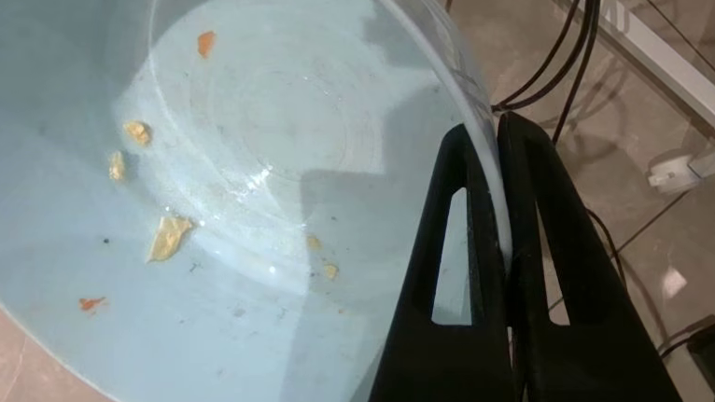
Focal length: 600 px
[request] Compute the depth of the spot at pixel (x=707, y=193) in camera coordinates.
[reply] about 60.2 centimetres
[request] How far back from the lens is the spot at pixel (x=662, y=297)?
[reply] about 59.8 centimetres
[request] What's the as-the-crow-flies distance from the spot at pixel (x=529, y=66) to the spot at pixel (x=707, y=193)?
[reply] about 24.0 centimetres
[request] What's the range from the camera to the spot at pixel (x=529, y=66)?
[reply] about 65.3 centimetres
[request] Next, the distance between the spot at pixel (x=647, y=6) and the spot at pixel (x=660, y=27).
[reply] about 2.9 centimetres
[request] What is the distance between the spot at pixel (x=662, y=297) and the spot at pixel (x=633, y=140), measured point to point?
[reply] about 17.1 centimetres
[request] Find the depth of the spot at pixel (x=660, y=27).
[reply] about 63.1 centimetres
